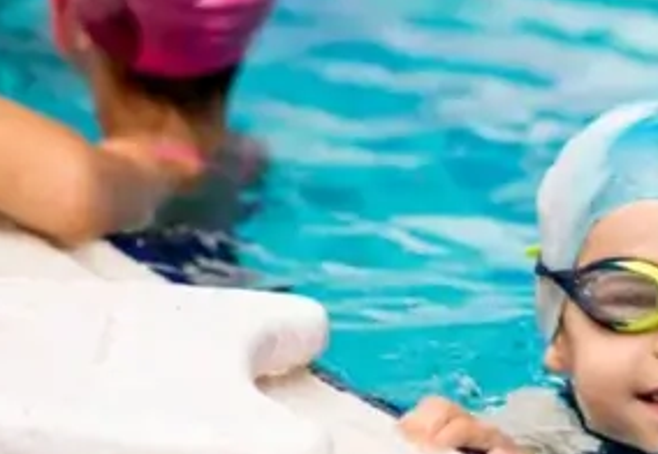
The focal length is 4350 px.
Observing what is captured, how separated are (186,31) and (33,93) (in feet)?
7.30

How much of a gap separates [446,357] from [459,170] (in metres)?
1.83

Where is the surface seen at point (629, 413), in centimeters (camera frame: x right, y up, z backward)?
(42, -26, -604)

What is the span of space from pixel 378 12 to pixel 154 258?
3377mm

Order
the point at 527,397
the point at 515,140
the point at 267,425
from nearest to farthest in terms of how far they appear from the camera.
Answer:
the point at 267,425 → the point at 527,397 → the point at 515,140

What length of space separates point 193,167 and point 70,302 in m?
2.19

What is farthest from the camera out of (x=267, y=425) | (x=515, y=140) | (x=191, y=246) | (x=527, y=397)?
(x=515, y=140)

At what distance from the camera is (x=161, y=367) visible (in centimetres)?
560

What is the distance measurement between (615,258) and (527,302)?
235cm

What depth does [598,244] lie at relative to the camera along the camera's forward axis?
20.1ft

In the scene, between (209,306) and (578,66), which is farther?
(578,66)

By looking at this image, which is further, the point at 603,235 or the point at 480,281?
the point at 480,281

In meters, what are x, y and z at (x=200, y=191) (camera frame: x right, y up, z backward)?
(-0.24, 0.07, -8.28)

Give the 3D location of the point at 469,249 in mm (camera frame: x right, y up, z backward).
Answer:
(287, -45, -8922)

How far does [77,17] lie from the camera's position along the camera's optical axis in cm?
827

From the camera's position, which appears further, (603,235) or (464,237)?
(464,237)

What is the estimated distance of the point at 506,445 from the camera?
585 cm

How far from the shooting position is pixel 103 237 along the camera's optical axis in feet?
24.2

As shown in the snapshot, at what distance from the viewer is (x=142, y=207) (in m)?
7.73

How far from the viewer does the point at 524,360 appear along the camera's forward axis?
25.4 feet

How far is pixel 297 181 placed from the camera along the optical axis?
9362mm

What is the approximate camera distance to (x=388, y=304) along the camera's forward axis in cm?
835

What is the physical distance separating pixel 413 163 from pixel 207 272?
5.71 ft
